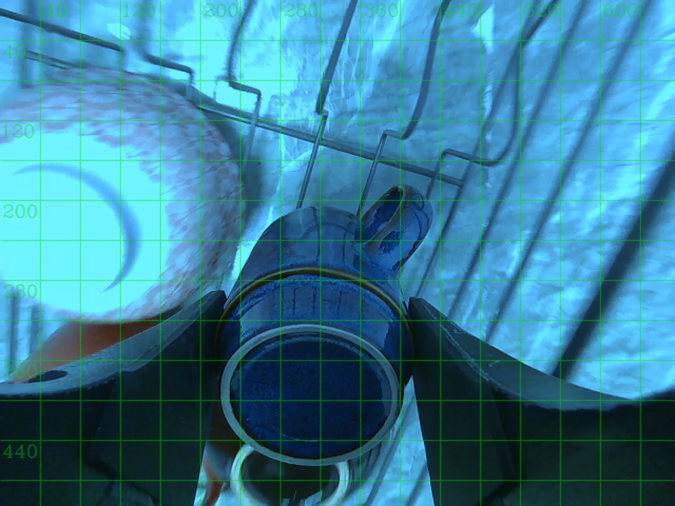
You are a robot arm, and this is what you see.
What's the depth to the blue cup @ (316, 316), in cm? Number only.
10.6
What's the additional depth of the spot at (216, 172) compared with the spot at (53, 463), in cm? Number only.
11.8
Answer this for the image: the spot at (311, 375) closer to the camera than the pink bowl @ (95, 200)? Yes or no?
yes
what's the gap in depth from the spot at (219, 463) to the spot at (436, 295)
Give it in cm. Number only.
5.0
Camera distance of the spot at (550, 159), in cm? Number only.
22.6
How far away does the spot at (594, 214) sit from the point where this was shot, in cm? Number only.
23.8
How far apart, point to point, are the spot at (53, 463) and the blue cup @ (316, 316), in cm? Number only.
6.1
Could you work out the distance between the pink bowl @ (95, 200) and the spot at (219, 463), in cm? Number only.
13.8
